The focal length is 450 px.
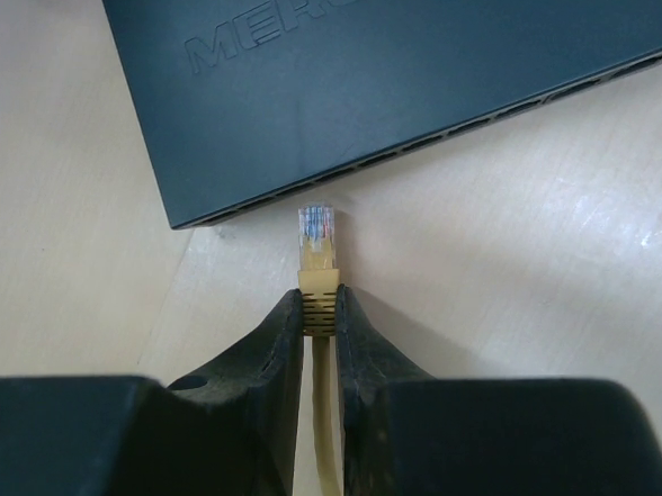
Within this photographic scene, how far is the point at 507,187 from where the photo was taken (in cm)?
14.3

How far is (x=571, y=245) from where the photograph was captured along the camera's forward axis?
0.457 ft

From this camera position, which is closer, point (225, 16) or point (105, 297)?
point (225, 16)

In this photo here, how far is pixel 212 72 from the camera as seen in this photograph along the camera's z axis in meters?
0.138

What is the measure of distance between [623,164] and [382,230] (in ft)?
0.253

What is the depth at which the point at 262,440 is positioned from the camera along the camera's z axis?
66 mm

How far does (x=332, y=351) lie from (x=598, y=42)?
12.0 centimetres

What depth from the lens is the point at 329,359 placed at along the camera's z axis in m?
0.148

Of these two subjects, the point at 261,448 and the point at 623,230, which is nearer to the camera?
the point at 261,448

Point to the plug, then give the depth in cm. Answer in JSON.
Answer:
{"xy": [315, 234], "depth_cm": 14.7}

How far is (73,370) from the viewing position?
0.628ft

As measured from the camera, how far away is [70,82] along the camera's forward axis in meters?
0.180

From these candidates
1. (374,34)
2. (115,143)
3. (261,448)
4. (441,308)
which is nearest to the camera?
(261,448)

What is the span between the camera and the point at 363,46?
0.417ft

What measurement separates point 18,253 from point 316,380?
146mm

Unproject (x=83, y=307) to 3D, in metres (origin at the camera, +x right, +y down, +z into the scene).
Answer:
(-0.104, 0.025, 0.187)

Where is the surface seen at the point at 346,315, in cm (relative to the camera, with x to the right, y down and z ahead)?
(0.4, 1.8, 11.7)

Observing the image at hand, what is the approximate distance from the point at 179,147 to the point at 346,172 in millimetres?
55
